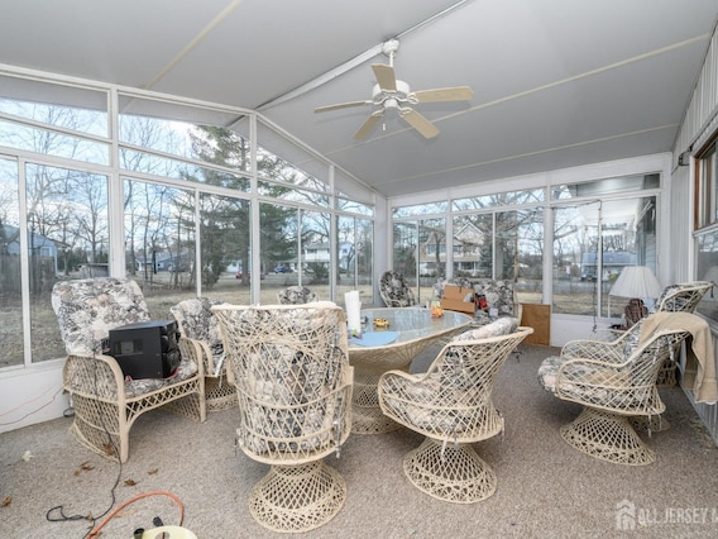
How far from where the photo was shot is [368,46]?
289cm

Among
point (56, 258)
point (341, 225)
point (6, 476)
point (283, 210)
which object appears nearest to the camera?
point (6, 476)

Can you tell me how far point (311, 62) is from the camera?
3092mm

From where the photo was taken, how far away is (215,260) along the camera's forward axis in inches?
153

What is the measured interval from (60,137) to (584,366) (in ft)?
15.3

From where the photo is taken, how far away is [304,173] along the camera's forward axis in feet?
16.7

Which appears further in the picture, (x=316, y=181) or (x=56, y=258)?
(x=316, y=181)

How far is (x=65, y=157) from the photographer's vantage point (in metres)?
2.82

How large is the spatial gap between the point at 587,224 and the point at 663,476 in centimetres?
369

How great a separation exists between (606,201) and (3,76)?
6.74 metres

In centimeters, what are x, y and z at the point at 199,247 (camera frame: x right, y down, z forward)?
(-185, -25, 371)

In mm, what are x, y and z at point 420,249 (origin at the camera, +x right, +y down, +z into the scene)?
(1163, -378, 6411)

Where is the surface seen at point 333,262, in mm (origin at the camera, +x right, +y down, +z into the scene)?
(-461, -119, 5629)

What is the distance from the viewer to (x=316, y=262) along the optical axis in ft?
17.6

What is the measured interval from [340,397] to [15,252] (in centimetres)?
301

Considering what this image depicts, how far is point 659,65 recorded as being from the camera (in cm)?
287

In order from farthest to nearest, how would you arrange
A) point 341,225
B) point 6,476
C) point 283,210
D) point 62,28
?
point 341,225, point 283,210, point 62,28, point 6,476

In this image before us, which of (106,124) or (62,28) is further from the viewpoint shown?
(106,124)

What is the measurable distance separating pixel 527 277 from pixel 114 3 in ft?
18.5

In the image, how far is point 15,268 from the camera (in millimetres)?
2593

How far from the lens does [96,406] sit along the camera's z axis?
7.17 feet

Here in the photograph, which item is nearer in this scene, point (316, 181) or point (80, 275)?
point (80, 275)

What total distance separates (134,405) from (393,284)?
4.30 metres
